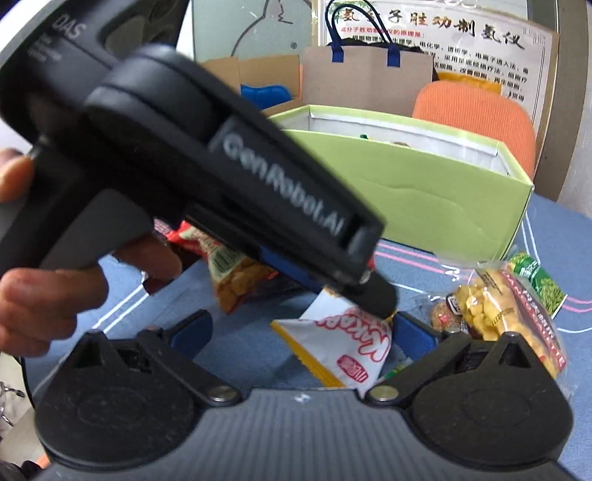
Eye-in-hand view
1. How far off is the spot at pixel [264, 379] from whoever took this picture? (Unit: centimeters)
About 15.0 cm.
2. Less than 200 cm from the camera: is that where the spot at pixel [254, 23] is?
Yes.
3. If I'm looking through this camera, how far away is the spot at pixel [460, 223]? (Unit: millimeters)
About 206 mm.
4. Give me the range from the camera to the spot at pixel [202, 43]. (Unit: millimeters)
About 1189 mm.
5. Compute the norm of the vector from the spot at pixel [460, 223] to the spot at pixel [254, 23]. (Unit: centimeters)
About 139.8 cm.
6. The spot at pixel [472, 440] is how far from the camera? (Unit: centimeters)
About 3.6 cm.
